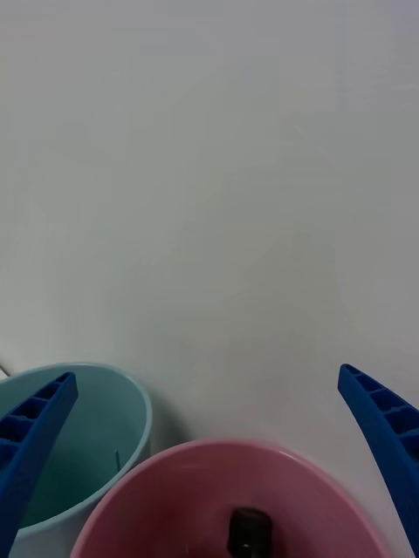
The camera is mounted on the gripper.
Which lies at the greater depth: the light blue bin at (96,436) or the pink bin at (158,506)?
the light blue bin

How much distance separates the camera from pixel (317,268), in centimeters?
roughly 19.1 cm

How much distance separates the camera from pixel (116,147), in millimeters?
roughly 274 mm

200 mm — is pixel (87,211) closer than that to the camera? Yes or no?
no

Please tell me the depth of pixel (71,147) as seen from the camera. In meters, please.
roughly 0.319 m

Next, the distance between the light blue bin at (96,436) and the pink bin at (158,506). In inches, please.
roughly 5.4 in

